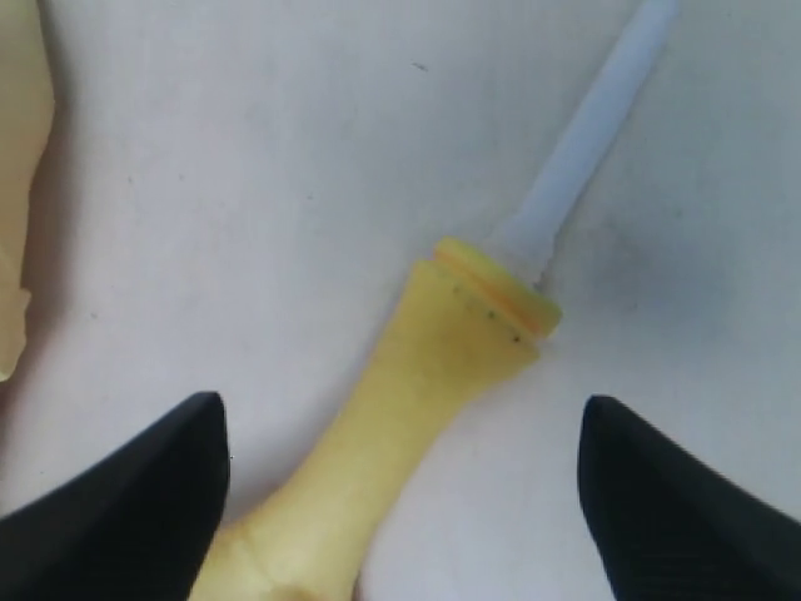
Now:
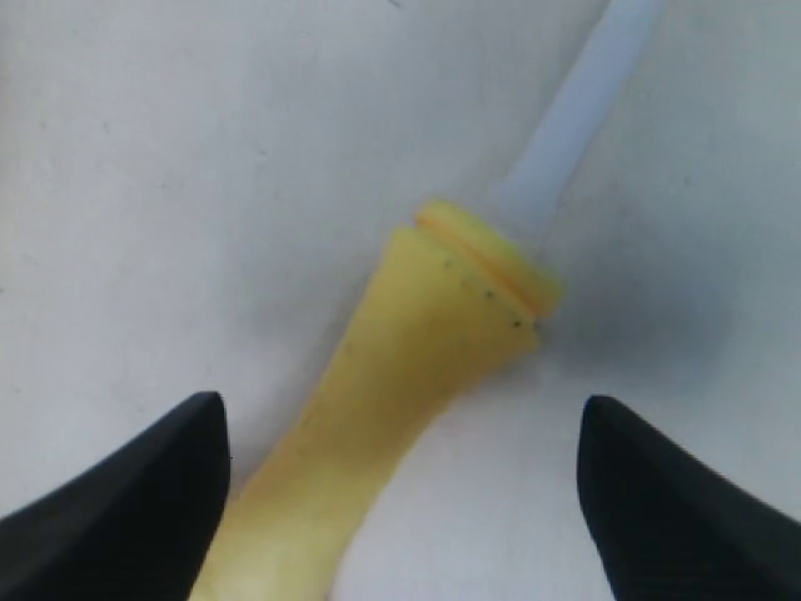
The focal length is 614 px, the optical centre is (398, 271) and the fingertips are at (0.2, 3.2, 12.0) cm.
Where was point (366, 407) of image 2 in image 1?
[389, 410]
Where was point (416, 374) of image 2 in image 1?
[430, 381]
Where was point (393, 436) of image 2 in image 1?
[414, 438]
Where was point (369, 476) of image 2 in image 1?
[394, 473]
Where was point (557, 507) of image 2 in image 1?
[563, 503]
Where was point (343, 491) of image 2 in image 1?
[370, 482]
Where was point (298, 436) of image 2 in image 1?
[333, 436]
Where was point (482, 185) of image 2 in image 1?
[494, 220]
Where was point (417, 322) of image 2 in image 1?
[432, 335]
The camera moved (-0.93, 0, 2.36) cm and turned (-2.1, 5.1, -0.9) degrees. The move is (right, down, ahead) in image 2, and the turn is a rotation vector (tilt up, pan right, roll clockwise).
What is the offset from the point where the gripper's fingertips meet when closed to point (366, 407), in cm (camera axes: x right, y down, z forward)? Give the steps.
Match in image 1: (389, 410)
Lens distortion: small
With the camera's turn undone = (389, 410) rotated by (2.1, -5.1, 0.9) degrees = (332, 387)
Disparity in x = 332 - 366 = -34 px
Pixels from centre = 332 - 398 = -66 px
Depth = (focal length * move right - pixels from centre * move ahead) / disparity = (614 * (-0.93) - (-66) * 2.36) / (-34) = (-571.02 - (-155.76)) / (-34) = -415.26 / (-34) = 12.2 cm
Right of the camera = (x - centre x) * depth / focal length = (366 - 398) * 12.2 / 614 = -0.6 cm
Down from the camera = (y - centre y) * depth / focal length = (407 - 271) * 12.2 / 614 = 2.7 cm
Offset = (right, down, depth) - fingertips = (-0.6, 2.7, 12.2) - (0.2, 3.2, 12.0) = (-0.8, -0.5, 0.2) cm
Would the fingertips close on that exact spot? yes
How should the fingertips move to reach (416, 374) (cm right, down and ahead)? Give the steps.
Match in image 1: (430, 381)
Lens distortion: small
With the camera's turn undone = (430, 381) rotated by (2.1, -5.1, 0.9) degrees = (374, 358)
Disparity in x = 374 - 416 = -42 px
Pixels from centre = 374 - 398 = -24 px
Depth = (focal length * move right - pixels from centre * move ahead) / disparity = (614 * (-0.93) - (-24) * 2.36) / (-42) = (-571.02 - (-56.64)) / (-42) = -514.38 / (-42) = 12.2 cm
Right of the camera = (x - centre x) * depth / focal length = (416 - 398) * 12.2 / 614 = 0.4 cm
Down from the camera = (y - centre y) * depth / focal length = (374 - 271) * 12.2 / 614 = 2.0 cm
Offset = (right, down, depth) - fingertips = (0.4, 2.0, 12.2) - (0.2, 3.2, 12.0) = (0.2, -1.2, 0.2) cm
Would the fingertips close on that exact spot? maybe
